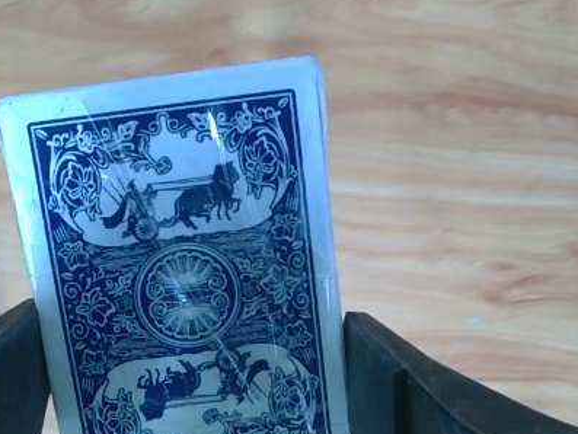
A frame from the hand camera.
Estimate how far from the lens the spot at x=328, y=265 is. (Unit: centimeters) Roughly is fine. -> It's 14 centimeters away.
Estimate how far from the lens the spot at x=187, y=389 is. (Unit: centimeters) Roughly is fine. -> It's 13 centimeters away.
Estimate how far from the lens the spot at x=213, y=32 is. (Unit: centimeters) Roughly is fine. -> It's 28 centimeters away.
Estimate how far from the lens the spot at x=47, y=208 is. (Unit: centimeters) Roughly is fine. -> It's 12 centimeters away.
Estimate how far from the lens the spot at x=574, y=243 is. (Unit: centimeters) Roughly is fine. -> It's 30 centimeters away.
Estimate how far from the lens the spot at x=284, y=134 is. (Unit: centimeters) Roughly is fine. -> It's 13 centimeters away.
